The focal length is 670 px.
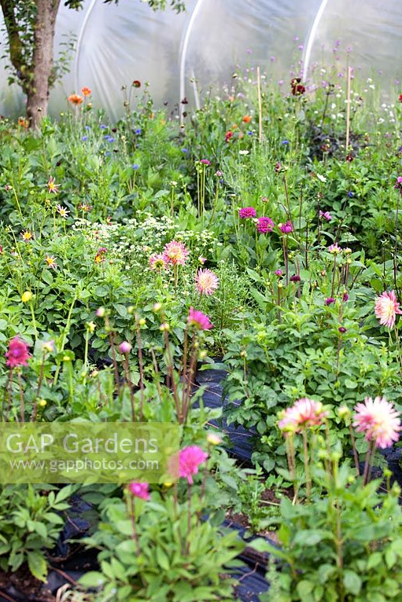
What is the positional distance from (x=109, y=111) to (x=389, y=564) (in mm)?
7987

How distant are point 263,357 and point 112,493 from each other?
0.71 metres

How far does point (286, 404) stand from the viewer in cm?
222

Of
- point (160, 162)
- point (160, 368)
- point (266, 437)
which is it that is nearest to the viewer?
point (266, 437)

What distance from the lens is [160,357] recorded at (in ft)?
9.59

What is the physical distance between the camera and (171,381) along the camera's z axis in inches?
101

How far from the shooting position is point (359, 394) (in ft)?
7.13

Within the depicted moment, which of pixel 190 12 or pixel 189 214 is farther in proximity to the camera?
pixel 190 12

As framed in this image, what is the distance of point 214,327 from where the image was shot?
3396 millimetres

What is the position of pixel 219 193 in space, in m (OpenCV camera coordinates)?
(0.14, -0.77, 4.81)

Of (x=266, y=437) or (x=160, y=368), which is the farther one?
(x=160, y=368)

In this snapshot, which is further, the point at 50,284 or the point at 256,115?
the point at 256,115

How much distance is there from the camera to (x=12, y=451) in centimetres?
183

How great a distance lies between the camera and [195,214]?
13.8ft

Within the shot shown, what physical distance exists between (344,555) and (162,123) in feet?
15.5

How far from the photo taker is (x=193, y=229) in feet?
13.0

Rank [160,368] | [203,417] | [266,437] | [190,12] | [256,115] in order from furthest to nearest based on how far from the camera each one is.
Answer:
[190,12] > [256,115] > [160,368] > [266,437] > [203,417]

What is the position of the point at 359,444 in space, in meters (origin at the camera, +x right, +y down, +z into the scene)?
(0.52, 0.47, 2.19)

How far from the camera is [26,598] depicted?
1717 millimetres

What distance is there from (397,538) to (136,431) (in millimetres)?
700

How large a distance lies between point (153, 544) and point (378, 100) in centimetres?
604

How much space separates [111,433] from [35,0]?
5.85 metres

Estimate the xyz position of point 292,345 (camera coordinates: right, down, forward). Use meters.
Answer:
(0.31, 0.15, 2.31)
